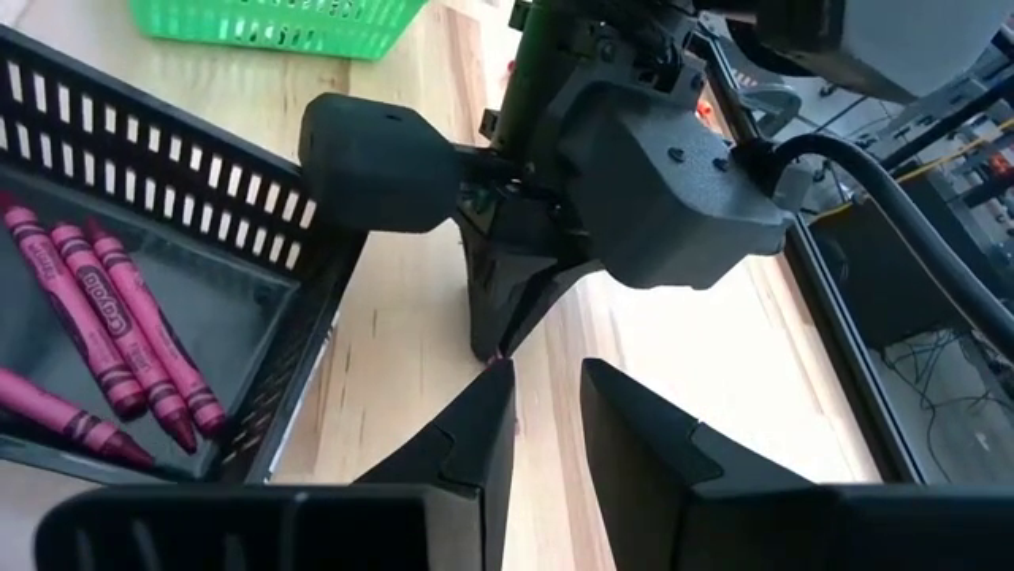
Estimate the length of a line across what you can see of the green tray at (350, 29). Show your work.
Real size ≈ 12.9 cm
Edges: (141, 30), (404, 30)
Apparent size = 404 - 141 = 263 px
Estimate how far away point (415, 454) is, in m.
0.064
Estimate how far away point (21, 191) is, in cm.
18.2
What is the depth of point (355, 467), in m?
0.193
